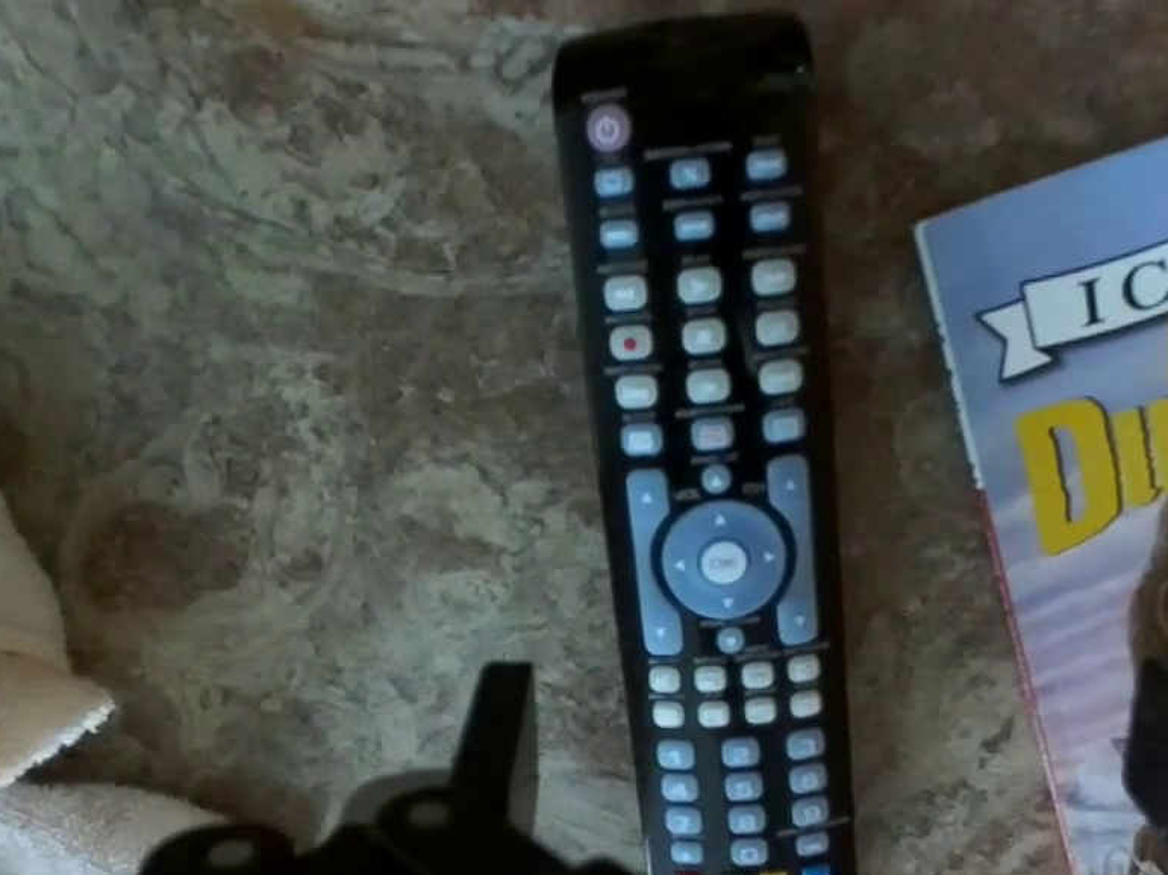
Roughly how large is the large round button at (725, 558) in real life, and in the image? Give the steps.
True size: about 2.5 cm
Edge pixels: (665, 579), (784, 539)
Size in the image = sqrt((784 - 665)^2 + (579 - 539)^2) = 126 px
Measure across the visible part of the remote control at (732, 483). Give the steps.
True size: about 4.5 cm
Edge pixels: (602, 493), (831, 477)
Size in the image = sqrt((831 - 602)^2 + (493 - 477)^2) = 230 px
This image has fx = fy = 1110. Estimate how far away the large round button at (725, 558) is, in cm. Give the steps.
Distance = focal length * true size / size in the image = 1110 * 2.5 / 126 = 22.0 cm
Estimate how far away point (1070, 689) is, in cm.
25.4
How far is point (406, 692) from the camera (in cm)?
26.6
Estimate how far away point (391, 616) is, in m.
0.260
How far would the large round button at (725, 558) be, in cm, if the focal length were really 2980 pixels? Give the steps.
Distance = focal length * true size / size in the image = 2980 * 2.5 / 126 = 59.1 cm
